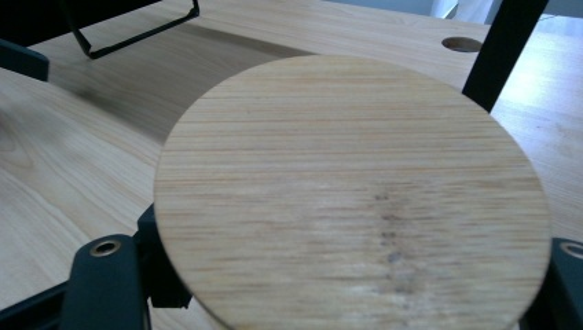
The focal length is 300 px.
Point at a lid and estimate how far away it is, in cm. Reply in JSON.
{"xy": [354, 197], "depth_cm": 6.6}
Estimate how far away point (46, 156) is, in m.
0.263
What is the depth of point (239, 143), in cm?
7.5
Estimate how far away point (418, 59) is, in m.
0.355
